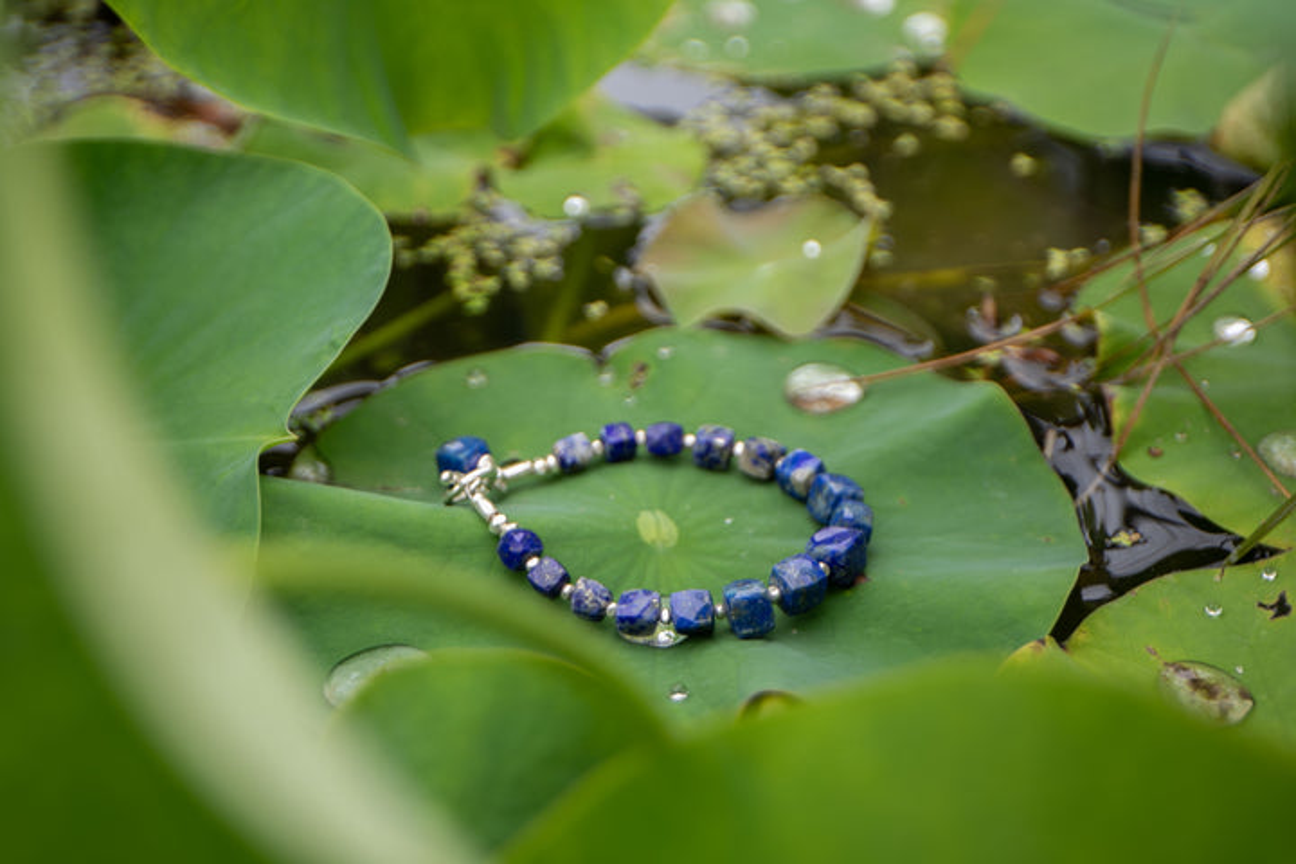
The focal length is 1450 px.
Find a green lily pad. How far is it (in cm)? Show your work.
Pixel: (899, 445)
Endpoints: (272, 488), (1079, 539)
Size in the image = sqrt((1079 - 272)^2 + (539 - 488)^2) = 809 px
Actual size: about 13.9 cm
Distance from the camera = focal length * actual size / size in the image = 1450 * 13.9 / 809 = 24.9 cm
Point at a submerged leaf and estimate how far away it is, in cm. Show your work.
Pixel: (758, 260)
Endpoints: (639, 263), (863, 258)
Size in the image = sqrt((863 - 639)^2 + (263 - 258)^2) = 224 px
Actual size: about 4.6 cm
Distance from the camera = focal length * actual size / size in the image = 1450 * 4.6 / 224 = 29.8 cm
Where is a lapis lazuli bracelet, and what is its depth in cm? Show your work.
Pixel: (692, 603)
Endpoints: (447, 499), (864, 553)
Size in the image = sqrt((864 - 447)^2 + (553 - 499)^2) = 420 px
Actual size: about 6.9 cm
Distance from the camera = focal length * actual size / size in the image = 1450 * 6.9 / 420 = 23.8 cm
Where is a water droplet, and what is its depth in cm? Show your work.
Pixel: (366, 670)
Endpoints: (324, 692), (413, 647)
Size in the image = sqrt((413 - 324)^2 + (692 - 647)^2) = 100 px
Actual size: about 1.5 cm
Distance from the camera = focal length * actual size / size in the image = 1450 * 1.5 / 100 = 21.8 cm
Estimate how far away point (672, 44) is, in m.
0.367
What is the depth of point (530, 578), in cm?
23.8
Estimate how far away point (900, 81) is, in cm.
36.3
